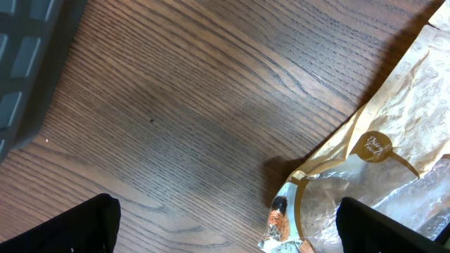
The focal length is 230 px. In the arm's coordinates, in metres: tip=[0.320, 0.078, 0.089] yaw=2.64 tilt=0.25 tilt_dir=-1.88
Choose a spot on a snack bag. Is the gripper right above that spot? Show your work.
Snack bag: pixel (380, 164)
Where the gripper would land: (230, 142)
Error right in the picture ≈ 0.107 m
Error up in the picture ≈ -0.005 m
Picture right, in the arm's axes = (cos(yaw), sin(yaw)) = (cos(2.64), sin(2.64)) = (-0.877, 0.481)
Picture up, in the arm's axes = (-sin(yaw), cos(yaw)) = (-0.481, -0.877)
Move = error right × picture right + error up × picture up = 0.107 × (-0.877, 0.481) + (-0.005) × (-0.481, -0.877) = (-0.091, 0.056) m
Target = tip + move = (0.320, 0.078) + (-0.091, 0.056) = (0.229, 0.134) m
Length of the move = √((-0.091)² + 0.056²) = 0.107 m
Lined up (within 0.02 m)? 0.107 ≥ 0.02, so no
